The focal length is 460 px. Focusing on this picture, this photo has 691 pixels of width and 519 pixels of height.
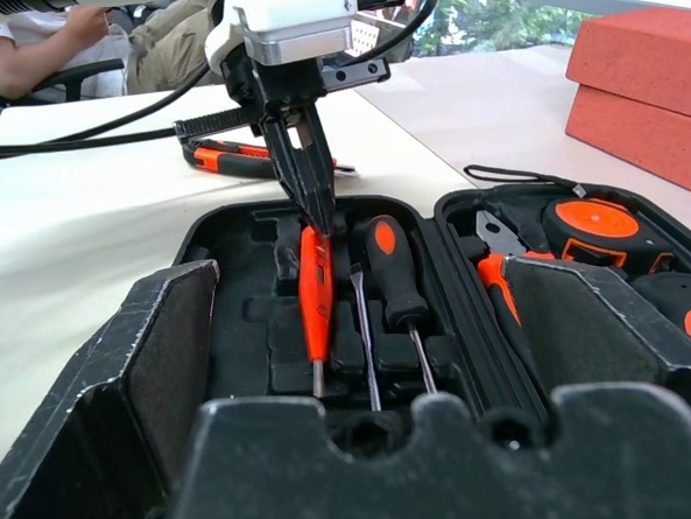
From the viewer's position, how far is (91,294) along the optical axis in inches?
10.44

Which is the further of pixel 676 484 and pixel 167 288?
pixel 167 288

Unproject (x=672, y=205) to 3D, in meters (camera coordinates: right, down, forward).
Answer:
(0.252, -0.041, 0.363)

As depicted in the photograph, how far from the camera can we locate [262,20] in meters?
0.175

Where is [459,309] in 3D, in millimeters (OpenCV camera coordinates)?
(54, 24, 222)

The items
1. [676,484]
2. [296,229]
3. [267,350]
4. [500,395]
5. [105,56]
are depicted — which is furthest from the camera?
[105,56]

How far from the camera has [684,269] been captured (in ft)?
0.827

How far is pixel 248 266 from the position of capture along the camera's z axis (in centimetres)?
27.0

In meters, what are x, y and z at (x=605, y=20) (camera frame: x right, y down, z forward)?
(0.224, -0.206, 0.405)

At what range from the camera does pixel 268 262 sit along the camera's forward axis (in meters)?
0.273

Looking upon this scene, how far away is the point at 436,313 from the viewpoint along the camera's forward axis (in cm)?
22.7

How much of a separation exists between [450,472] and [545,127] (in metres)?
0.510

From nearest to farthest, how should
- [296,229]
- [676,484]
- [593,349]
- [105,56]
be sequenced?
[676,484], [593,349], [296,229], [105,56]

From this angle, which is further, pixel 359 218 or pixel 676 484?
pixel 359 218

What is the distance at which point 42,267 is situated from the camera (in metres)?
0.285

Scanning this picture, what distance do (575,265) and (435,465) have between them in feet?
0.164

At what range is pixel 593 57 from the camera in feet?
1.312

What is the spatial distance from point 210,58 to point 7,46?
935 millimetres

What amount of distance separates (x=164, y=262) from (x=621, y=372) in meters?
0.272

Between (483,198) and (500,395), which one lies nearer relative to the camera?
(500,395)

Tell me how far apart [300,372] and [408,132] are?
1.097 ft

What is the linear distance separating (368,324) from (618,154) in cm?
31.0

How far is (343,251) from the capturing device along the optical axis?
271 millimetres
